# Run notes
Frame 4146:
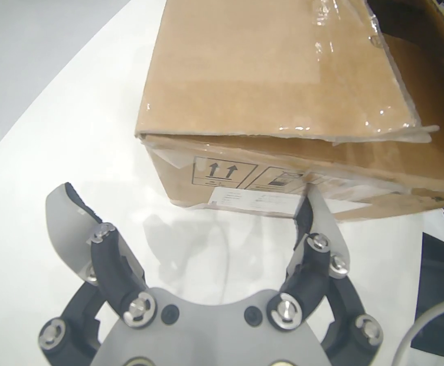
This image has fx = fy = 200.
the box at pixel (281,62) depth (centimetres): 8.8
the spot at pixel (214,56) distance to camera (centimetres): 8.8
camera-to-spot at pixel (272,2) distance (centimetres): 10.3
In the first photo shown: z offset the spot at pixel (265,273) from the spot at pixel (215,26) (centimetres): 12.9
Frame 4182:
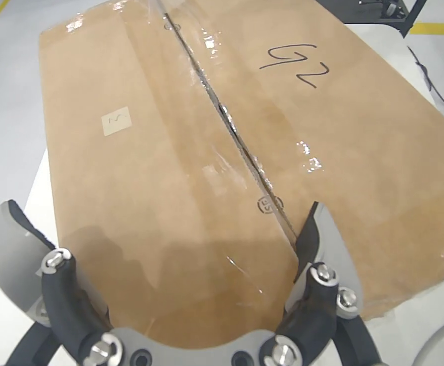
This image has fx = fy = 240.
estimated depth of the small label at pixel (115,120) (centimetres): 15.9
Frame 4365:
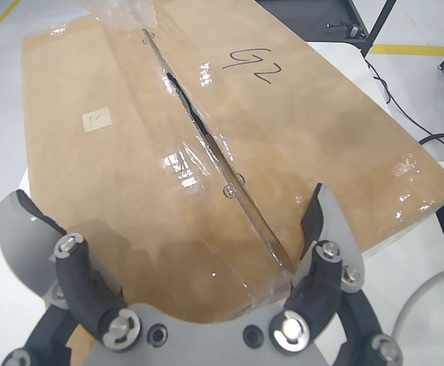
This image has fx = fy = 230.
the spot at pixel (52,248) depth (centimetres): 7.3
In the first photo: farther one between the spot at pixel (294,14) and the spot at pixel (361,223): spot at pixel (361,223)
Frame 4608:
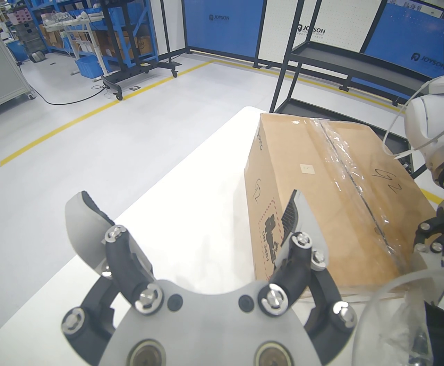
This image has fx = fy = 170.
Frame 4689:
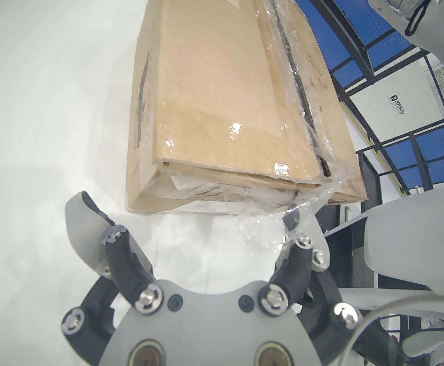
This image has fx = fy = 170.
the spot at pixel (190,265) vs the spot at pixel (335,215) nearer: spot at pixel (190,265)
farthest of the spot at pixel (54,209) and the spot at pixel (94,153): spot at pixel (94,153)
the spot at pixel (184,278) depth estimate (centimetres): 21.2
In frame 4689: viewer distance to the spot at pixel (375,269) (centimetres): 30.8
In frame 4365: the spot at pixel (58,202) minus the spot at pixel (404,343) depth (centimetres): -10.4
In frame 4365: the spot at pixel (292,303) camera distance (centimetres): 6.9
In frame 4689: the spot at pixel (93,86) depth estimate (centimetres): 20.7
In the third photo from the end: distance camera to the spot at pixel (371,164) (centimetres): 13.6
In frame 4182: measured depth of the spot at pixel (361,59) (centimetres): 17.5
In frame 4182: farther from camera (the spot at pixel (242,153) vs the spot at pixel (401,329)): spot at pixel (401,329)
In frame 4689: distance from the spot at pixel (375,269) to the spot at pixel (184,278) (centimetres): 38.0
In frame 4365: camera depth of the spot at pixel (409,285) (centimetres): 25.6
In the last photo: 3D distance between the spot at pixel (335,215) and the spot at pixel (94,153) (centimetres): 191.0
